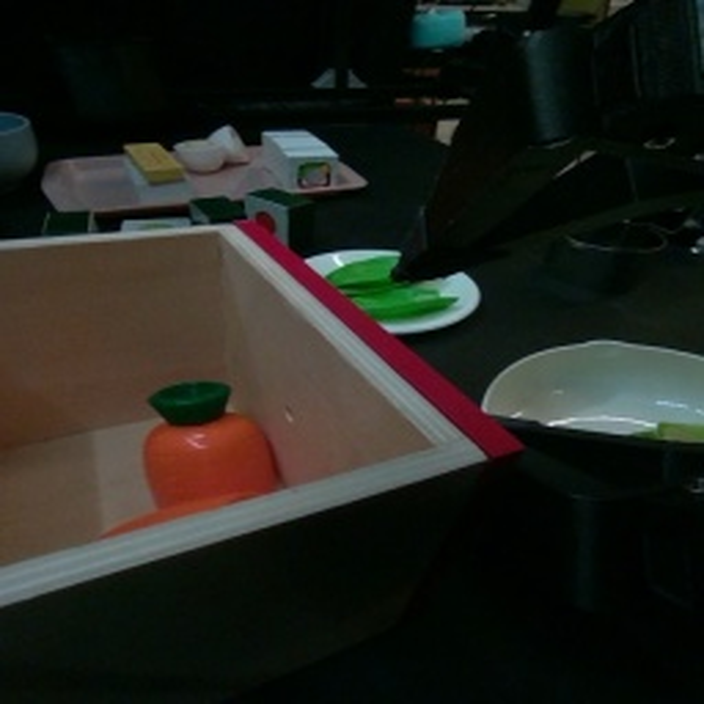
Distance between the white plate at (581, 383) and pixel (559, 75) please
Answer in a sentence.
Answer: The segment joining the white plate at (581, 383) and pixel (559, 75) has a length of 15.4 centimeters.
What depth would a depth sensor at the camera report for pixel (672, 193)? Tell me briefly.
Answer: Along the camera's viewing axis, pixel (672, 193) is 9.8 centimeters out.
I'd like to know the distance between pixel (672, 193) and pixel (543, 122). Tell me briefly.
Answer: distance from pixel (672, 193) to pixel (543, 122) is roughly 4.1 centimeters
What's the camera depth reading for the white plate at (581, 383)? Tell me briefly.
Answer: The white plate at (581, 383) sits 20.2 centimeters from the camera.
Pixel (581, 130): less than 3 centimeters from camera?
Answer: no
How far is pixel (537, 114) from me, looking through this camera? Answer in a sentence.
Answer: From where the picture was taken, pixel (537, 114) is about 7.2 centimeters away.
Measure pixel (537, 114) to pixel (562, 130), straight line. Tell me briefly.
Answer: The Euclidean distance from pixel (537, 114) to pixel (562, 130) measures 0.4 centimeters.
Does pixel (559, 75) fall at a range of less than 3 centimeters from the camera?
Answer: no
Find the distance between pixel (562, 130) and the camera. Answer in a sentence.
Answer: From the viewpoint of this photo, pixel (562, 130) is 7.1 centimeters away.
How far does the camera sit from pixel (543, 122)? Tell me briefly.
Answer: Judging by eye, pixel (543, 122) is 7.2 centimeters from the camera.
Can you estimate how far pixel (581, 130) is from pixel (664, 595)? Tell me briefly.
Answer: Pixel (664, 595) and pixel (581, 130) are 7.6 centimeters apart.
